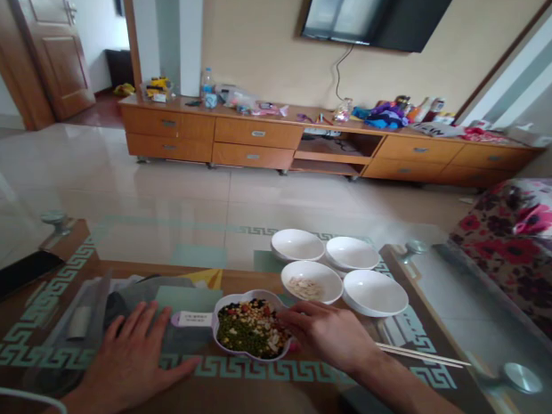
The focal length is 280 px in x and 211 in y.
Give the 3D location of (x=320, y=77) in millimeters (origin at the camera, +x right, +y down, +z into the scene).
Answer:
(286, -1158, 1986)

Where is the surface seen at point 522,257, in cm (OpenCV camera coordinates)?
(86.7, 24.4, 109.3)

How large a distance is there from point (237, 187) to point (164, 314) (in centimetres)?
153.9

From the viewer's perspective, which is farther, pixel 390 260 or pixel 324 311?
pixel 390 260

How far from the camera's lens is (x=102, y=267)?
3.013 feet

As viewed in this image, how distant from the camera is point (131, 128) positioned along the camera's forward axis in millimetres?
1545

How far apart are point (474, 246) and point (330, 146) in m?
1.28

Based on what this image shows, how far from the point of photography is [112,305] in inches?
25.13

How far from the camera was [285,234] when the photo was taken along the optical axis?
0.65 m

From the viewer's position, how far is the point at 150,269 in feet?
2.93

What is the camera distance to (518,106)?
89.71 inches

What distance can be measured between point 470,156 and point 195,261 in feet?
7.03

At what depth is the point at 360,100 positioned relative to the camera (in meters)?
2.15

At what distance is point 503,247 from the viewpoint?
46.38 inches

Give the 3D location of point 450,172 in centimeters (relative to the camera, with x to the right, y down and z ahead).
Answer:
(120.8, -31.8, 214.2)

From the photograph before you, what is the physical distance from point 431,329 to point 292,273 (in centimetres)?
40.4

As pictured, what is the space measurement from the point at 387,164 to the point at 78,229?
73.08 inches

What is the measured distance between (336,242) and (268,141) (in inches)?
50.05

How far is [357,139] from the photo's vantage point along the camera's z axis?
2.33 meters

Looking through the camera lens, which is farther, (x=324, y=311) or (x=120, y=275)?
(x=120, y=275)
